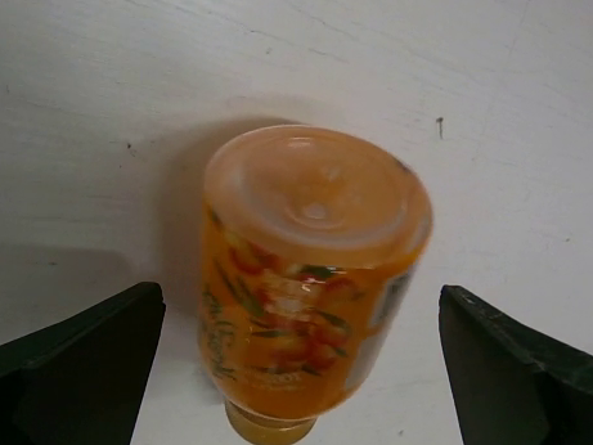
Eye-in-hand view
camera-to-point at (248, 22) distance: 15.5 centimeters.
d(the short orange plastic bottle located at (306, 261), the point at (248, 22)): 8.2 centimeters.
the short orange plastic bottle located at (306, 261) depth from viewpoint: 11.4 centimeters.
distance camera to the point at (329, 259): 11.5 centimeters.
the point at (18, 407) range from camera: 8.2 centimeters.
